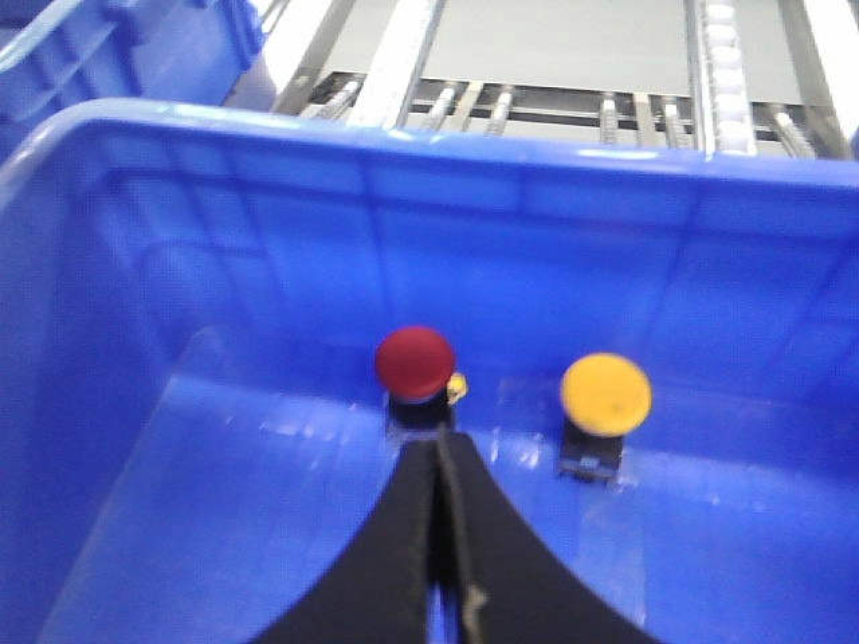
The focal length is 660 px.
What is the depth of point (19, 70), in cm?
33.2
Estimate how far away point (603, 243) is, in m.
0.287
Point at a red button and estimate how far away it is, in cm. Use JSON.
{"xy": [416, 358], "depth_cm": 30.3}
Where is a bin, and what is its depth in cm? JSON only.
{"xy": [207, 275], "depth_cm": 36.7}
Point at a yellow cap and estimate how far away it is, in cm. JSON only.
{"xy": [607, 396], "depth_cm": 28.5}
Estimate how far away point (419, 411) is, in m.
0.318
